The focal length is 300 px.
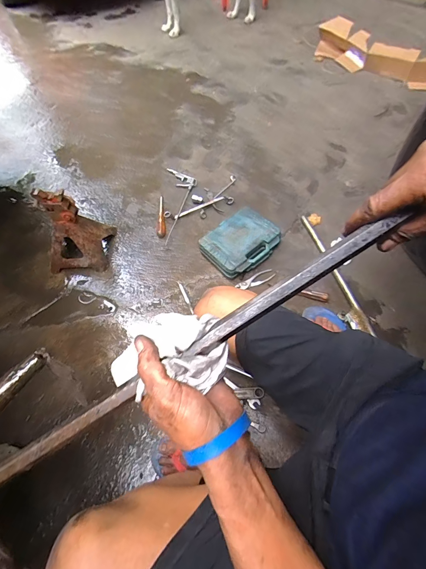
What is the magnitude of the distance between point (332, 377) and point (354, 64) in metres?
1.614

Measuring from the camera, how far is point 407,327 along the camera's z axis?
2.891 ft

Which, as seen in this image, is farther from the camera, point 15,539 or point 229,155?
point 229,155

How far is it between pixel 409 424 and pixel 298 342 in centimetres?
20.3

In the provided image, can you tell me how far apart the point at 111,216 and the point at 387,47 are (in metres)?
1.491

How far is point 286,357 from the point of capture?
49.6 cm

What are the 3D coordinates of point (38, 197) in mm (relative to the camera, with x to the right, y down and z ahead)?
(-492, -244, 833)

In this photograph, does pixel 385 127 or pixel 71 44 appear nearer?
pixel 385 127

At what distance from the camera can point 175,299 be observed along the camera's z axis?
3.101ft

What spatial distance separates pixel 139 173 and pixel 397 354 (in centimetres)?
110.3

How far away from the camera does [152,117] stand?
135.0cm

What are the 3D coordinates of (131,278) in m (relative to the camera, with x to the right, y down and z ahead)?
(-0.267, -0.021, 0.972)

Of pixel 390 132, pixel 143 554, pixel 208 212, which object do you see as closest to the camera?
pixel 143 554

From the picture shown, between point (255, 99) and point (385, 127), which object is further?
point (255, 99)

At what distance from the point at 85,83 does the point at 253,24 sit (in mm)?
1062

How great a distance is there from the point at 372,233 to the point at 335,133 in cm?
122.7

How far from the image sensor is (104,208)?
112.5 cm

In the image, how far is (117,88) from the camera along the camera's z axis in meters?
1.480

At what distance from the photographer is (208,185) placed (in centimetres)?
116.3

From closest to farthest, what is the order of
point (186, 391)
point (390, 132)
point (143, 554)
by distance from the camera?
point (186, 391)
point (143, 554)
point (390, 132)

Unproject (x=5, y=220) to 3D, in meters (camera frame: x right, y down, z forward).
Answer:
(-0.779, -0.239, 1.104)

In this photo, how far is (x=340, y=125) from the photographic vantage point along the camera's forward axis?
50.71 inches

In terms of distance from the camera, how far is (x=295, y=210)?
1088 mm
